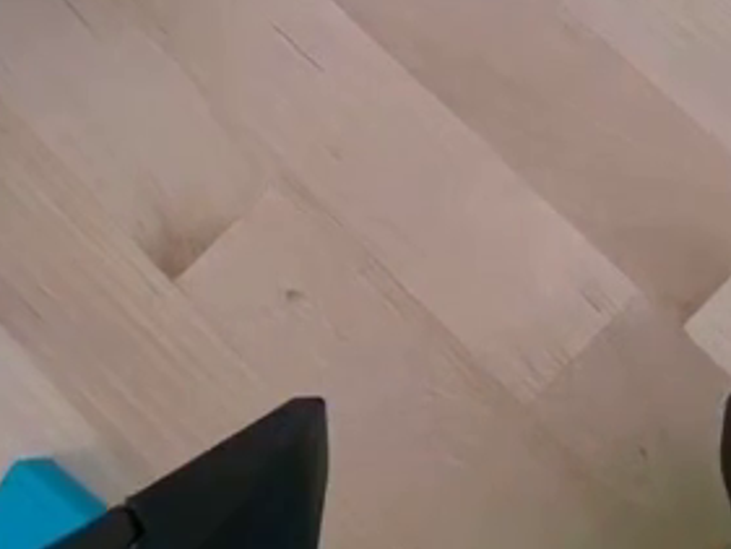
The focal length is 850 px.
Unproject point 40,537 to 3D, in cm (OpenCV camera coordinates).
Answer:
(-8.7, 7.2, 23.9)

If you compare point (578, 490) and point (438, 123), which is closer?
point (578, 490)

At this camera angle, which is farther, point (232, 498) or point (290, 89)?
point (290, 89)

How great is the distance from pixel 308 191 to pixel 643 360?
110mm

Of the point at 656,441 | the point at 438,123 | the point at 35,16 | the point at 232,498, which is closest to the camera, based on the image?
the point at 232,498

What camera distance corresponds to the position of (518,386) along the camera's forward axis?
0.777ft

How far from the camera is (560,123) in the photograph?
24.7cm

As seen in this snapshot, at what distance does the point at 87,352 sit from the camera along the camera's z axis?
0.26 metres

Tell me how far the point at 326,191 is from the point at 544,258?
68 mm

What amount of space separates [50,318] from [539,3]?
175mm

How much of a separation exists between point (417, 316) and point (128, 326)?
8.6 cm

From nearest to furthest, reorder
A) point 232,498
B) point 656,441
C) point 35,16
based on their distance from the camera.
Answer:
1. point 232,498
2. point 656,441
3. point 35,16

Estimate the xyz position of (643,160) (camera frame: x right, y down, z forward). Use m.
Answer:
(0.081, -0.033, 0.240)

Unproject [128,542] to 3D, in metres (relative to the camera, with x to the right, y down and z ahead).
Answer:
(-0.019, 0.021, 0.069)

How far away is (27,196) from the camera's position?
0.27 m

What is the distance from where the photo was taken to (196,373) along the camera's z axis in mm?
254

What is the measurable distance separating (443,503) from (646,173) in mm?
111

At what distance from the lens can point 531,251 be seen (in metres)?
0.24

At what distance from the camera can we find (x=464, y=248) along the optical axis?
246 mm

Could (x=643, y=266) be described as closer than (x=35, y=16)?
Yes

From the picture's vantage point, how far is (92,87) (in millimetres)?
275

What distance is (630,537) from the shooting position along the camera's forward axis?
22.5 centimetres
